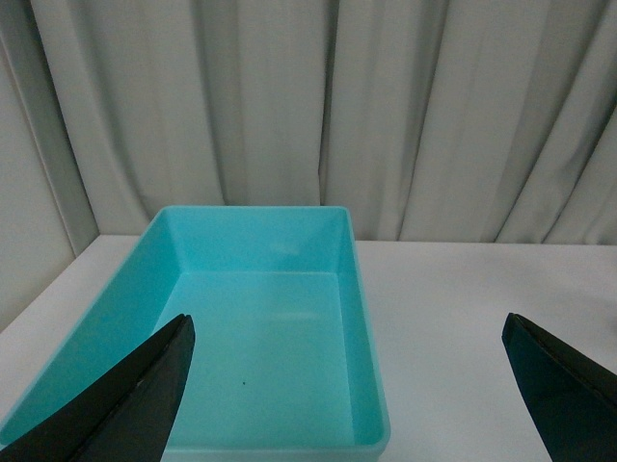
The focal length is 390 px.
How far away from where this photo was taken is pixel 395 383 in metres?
0.381

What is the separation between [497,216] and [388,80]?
0.896 feet

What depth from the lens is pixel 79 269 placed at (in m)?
0.548

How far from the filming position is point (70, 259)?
0.561 m

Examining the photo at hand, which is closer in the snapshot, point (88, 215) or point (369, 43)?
point (369, 43)

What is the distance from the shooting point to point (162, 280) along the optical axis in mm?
467

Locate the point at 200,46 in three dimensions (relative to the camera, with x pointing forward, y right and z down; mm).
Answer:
(452, -128, -225)

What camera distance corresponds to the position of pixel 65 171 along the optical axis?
0.533 metres

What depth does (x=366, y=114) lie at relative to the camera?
1.629ft

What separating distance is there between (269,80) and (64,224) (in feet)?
1.162

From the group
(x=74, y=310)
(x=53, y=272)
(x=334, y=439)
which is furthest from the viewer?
(x=53, y=272)

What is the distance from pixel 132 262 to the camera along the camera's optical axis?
1.295 ft

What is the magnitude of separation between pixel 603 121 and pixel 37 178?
73.2cm

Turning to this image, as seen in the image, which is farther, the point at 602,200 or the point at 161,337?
the point at 602,200

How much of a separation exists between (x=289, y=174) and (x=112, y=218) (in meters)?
0.297

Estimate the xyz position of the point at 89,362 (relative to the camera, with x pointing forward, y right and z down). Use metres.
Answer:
(0.312, -0.179, 0.103)

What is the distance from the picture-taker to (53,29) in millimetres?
441

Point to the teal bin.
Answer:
(347, 252)
